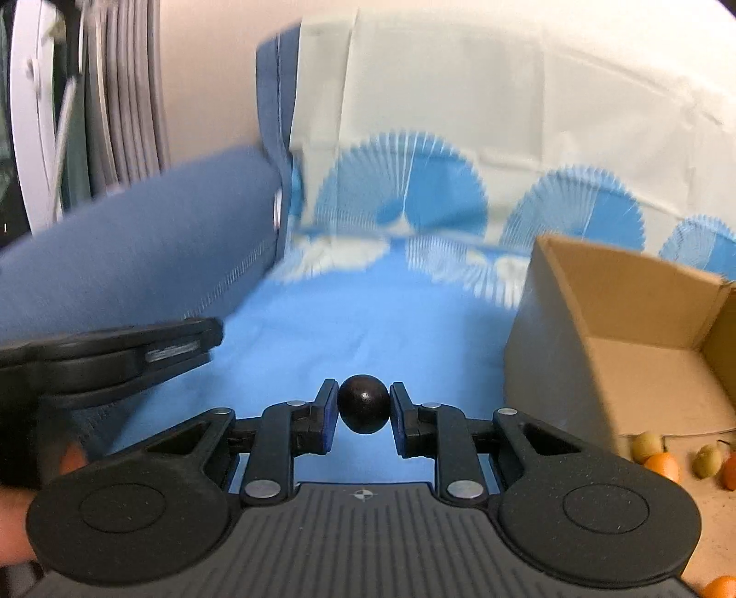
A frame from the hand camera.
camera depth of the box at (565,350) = 18 cm
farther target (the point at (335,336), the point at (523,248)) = the point at (523,248)
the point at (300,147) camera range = 51 cm
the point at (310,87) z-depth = 48 cm
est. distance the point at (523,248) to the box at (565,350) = 36 cm
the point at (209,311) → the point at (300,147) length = 31 cm
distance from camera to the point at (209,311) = 36 cm
